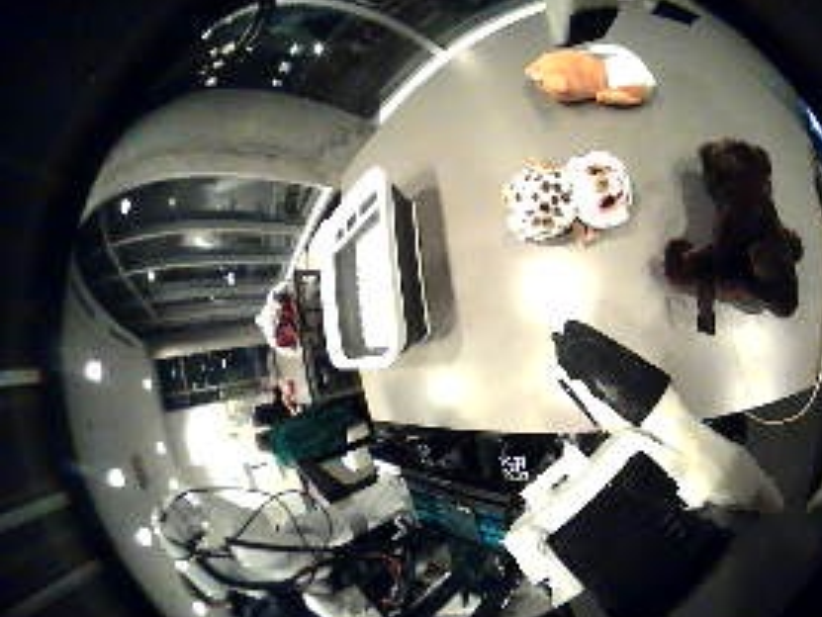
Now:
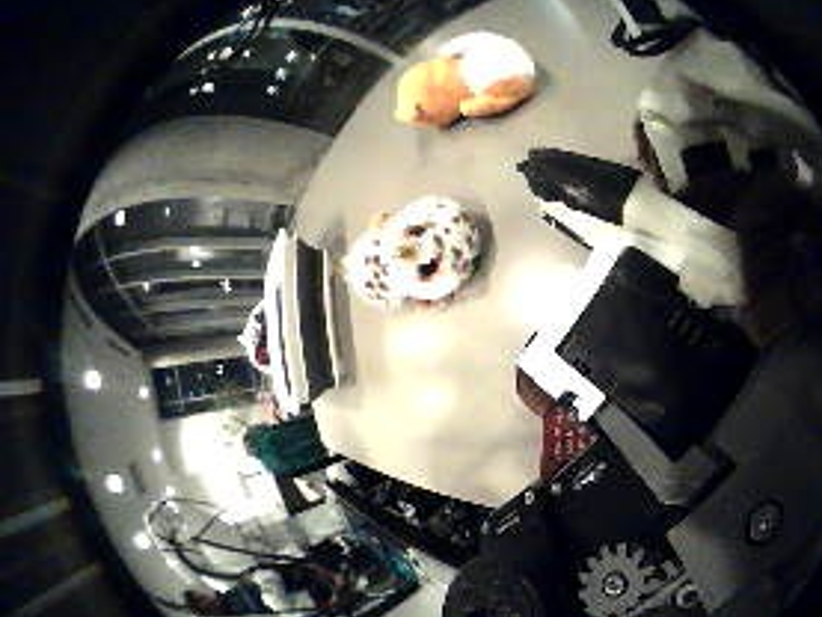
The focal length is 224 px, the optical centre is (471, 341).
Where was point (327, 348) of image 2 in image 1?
[421, 297]
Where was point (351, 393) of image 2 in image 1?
[439, 347]
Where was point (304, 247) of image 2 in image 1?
[398, 192]
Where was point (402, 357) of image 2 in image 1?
[534, 293]
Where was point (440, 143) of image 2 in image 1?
[563, 116]
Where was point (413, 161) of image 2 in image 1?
[538, 126]
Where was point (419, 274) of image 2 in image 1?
[599, 204]
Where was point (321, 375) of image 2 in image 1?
[417, 323]
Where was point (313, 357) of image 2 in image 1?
[410, 302]
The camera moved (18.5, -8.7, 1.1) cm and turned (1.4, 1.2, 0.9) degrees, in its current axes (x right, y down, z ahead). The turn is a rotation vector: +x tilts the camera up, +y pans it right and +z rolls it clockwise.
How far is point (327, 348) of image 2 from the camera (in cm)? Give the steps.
Match in image 1: (421, 297)
Lens distortion: too large to triangulate
Depth: about 40.7 cm
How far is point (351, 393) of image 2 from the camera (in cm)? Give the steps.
Match in image 1: (439, 347)
Lens distortion: too large to triangulate
Depth: about 43.4 cm
